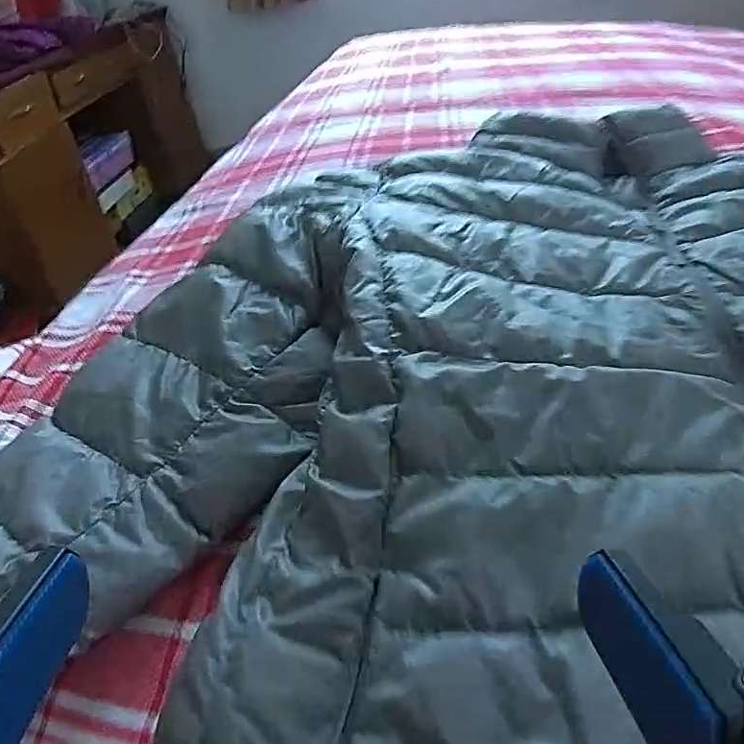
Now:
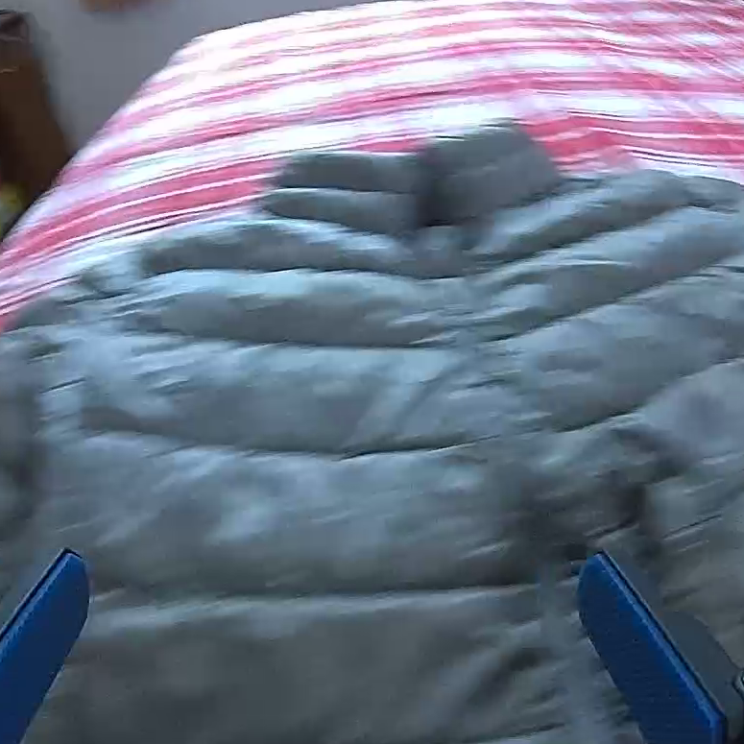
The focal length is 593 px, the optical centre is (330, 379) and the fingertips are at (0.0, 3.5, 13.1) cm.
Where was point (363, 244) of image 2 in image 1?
[569, 175]
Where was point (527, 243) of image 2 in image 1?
[696, 188]
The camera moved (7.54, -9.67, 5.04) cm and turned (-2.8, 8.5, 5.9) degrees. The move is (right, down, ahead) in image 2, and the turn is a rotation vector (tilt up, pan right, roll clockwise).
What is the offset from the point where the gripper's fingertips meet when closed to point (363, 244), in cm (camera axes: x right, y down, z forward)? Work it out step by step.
Same point in image 1: (569, 175)
Lens distortion: too large to triangulate
Depth ≈ 32.8 cm
Right of the camera ≈ 1.9 cm
Down from the camera ≈ -7.6 cm
Offset = (right, down, depth) - fingertips = (1.9, -7.6, 32.8) - (0.0, 3.5, 13.1) = (1.9, -11.1, 19.7) cm
Between the fingers? no
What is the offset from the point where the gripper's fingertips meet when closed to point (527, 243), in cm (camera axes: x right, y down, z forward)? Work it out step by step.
Same point in image 1: (696, 188)
Lens distortion: too large to triangulate
Depth ≈ 31.3 cm
Right of the camera ≈ 11.0 cm
Down from the camera ≈ -7.6 cm
Offset = (right, down, depth) - fingertips = (11.0, -7.6, 31.3) - (0.0, 3.5, 13.1) = (11.0, -11.1, 18.2) cm
Between the fingers? no
